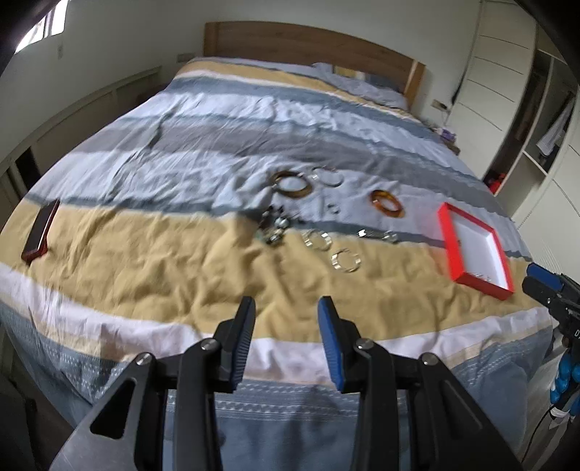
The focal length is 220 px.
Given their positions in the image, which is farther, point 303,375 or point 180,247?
point 180,247

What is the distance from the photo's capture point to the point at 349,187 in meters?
0.438

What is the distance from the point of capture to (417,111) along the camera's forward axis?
5.149 feet

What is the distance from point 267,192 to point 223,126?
1.067 feet

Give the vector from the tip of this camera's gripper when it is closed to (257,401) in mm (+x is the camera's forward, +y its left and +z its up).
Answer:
(28, 26, -104)

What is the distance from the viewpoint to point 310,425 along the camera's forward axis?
0.478 feet

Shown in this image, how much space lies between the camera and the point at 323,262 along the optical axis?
0.301 meters

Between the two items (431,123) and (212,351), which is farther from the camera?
(431,123)

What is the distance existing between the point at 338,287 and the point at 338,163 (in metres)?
0.336

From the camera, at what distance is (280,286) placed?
0.265 meters

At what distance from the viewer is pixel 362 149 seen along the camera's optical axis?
0.589 metres

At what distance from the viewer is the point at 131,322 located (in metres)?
0.205

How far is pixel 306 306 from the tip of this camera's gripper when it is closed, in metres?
0.132

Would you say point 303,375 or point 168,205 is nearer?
point 303,375

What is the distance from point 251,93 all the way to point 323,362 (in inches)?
41.75

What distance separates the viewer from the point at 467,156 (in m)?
1.359

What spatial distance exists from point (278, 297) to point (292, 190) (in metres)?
0.214

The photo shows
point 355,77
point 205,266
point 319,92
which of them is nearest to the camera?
point 205,266

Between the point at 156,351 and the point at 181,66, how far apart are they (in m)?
2.177

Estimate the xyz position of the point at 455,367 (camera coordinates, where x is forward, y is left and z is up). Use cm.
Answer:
(21.2, -23.9, -17.6)

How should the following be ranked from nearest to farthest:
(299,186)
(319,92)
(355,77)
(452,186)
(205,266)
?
(205,266) → (299,186) → (452,186) → (319,92) → (355,77)

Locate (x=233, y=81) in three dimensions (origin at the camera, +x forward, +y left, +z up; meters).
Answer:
(0.993, 0.304, 0.923)

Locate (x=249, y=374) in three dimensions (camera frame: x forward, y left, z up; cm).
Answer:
(20.2, 4.0, -13.6)

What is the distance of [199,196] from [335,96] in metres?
1.142

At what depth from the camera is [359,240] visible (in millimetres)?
342

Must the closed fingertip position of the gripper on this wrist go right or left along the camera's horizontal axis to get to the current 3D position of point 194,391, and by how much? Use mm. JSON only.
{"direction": "left", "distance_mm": 27}

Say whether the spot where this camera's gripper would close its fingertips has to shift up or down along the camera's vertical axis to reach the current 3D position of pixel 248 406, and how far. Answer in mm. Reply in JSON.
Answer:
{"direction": "down", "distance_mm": 106}
